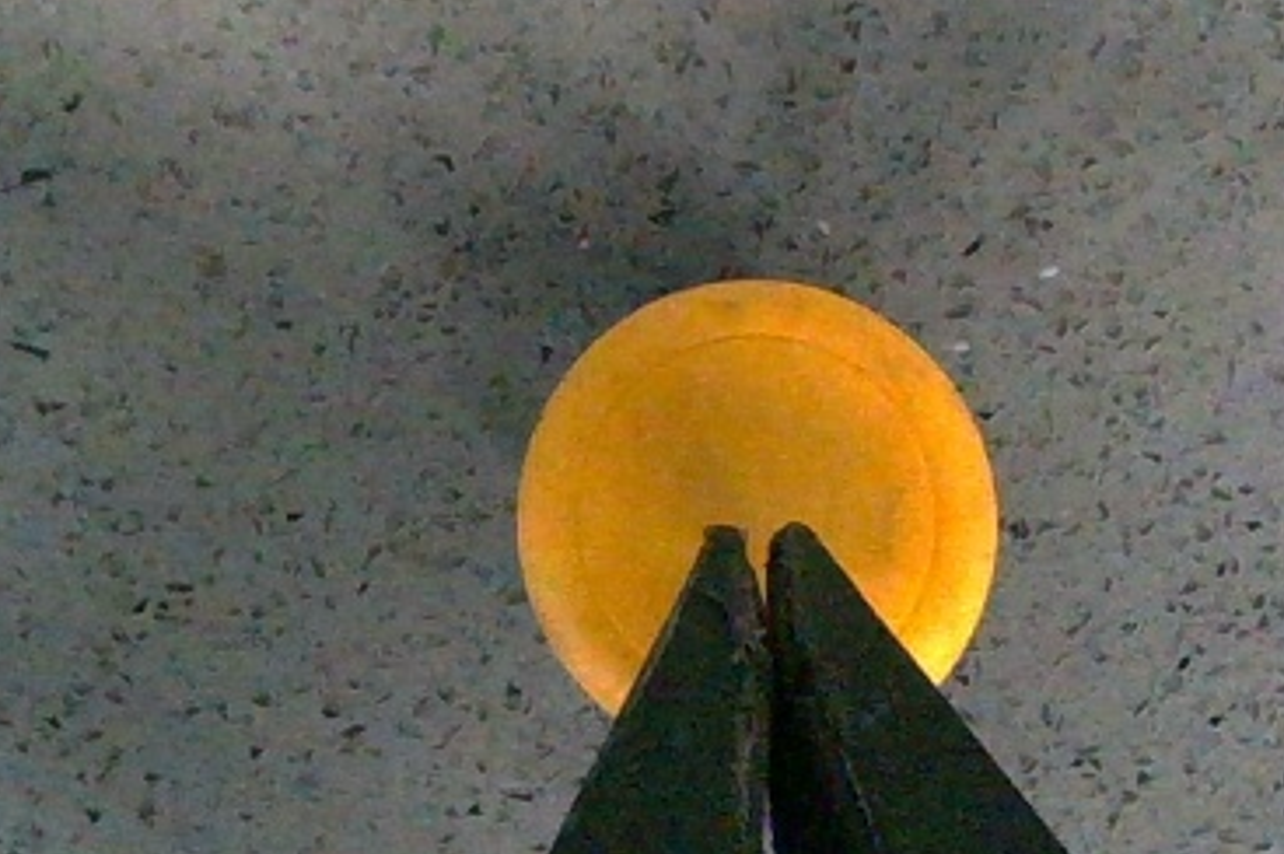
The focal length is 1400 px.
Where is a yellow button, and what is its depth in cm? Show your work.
Location: (753, 407)
Edges: (519, 512), (990, 466)
Size in pixels = sqrt((990 - 519)**2 + (512 - 466)**2) = 473 px
Real size ~ 3.5 cm
Depth = focal length * real size / size in pixels = 1400 * 3.5 / 473 = 10.4 cm
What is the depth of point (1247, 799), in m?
0.16
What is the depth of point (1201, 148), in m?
0.18
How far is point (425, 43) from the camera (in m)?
0.19
